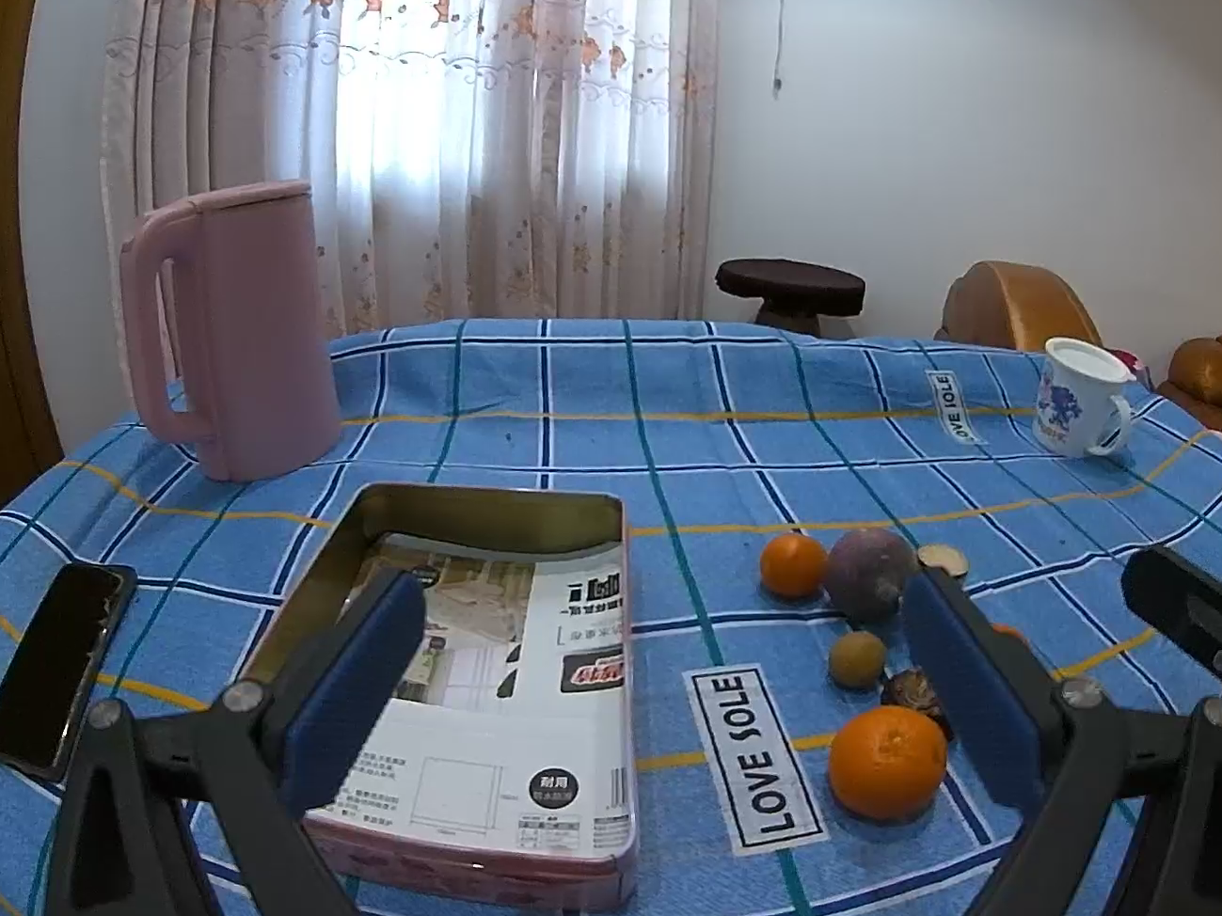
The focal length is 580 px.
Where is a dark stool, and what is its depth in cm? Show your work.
Pixel: (800, 292)
Endpoints: (716, 279), (861, 310)
Size in pixels = √((861 - 716)² + (310 - 279)²) = 148 px
Real size ≈ 58.2 cm
Depth = focal length · real size / size in pixels = 580 · 58.2 / 148 = 228.1 cm
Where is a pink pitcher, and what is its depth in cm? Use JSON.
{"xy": [241, 250], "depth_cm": 30.6}
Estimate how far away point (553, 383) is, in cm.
49.3
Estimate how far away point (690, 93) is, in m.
2.180
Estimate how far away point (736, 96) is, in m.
2.385
